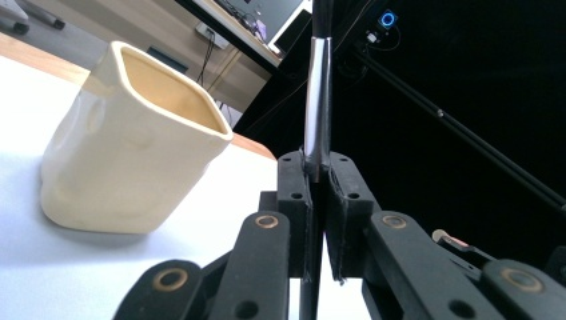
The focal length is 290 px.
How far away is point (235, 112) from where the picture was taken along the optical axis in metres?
1.903

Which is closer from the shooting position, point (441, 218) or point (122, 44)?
point (122, 44)

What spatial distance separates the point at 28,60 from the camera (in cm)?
32.0

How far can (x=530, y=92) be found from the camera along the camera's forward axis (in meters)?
1.023

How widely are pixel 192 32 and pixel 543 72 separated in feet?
4.648

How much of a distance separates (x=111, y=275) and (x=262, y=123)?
1359 millimetres

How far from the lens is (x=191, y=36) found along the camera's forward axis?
1.371 m

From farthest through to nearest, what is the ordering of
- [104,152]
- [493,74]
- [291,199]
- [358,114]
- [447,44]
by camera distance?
1. [358,114]
2. [447,44]
3. [493,74]
4. [104,152]
5. [291,199]

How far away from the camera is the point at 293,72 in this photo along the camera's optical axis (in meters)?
1.452

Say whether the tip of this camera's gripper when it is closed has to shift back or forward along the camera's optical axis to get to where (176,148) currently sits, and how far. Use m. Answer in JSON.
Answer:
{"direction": "forward", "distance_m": 0.068}

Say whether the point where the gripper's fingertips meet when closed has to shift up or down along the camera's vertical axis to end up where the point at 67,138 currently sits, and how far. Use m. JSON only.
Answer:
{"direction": "up", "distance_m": 0.021}

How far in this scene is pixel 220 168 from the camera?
410 mm

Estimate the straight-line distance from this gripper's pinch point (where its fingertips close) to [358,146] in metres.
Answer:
1.346

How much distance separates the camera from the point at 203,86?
5.224 feet

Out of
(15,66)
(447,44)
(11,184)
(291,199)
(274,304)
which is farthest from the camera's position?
(447,44)

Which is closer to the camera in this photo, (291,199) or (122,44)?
(291,199)

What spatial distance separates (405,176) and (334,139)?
16.39 inches

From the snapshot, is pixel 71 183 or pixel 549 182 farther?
pixel 549 182

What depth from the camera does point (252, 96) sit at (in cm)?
180.1

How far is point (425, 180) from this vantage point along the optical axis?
1.179m

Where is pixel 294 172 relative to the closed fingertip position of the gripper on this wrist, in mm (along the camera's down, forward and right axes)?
(-3, -16, -6)

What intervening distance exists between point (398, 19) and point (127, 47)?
1.491 metres

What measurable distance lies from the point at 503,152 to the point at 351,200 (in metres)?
1.227

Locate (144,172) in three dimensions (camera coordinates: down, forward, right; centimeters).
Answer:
(0.8, 18.1, -8.7)

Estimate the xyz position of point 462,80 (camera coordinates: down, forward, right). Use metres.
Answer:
(-0.321, 1.166, 0.723)

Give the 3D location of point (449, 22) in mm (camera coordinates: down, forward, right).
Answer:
(-594, 1238, 711)

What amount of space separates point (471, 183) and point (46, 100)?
123.2cm
